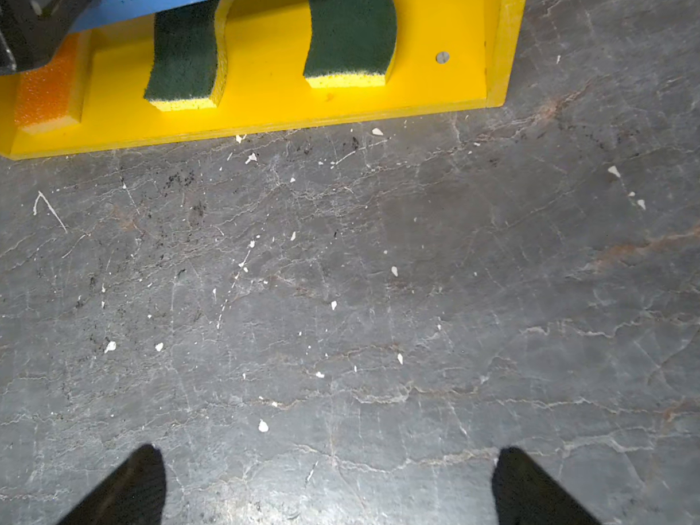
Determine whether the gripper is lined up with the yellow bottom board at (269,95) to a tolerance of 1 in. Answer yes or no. no
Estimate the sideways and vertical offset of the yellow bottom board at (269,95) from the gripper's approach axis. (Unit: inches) The alignment correction needed for the yellow bottom board at (269,95) in the gripper's frame is 1.9 in to the left and 1.7 in up.
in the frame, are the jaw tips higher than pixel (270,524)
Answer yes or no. Yes.
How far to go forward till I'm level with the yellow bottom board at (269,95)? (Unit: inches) In the gripper's forward direction, the gap from the tips to the yellow bottom board at (269,95) measures 11.4 in.
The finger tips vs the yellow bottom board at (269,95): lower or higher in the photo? The finger tips are lower in the photo.
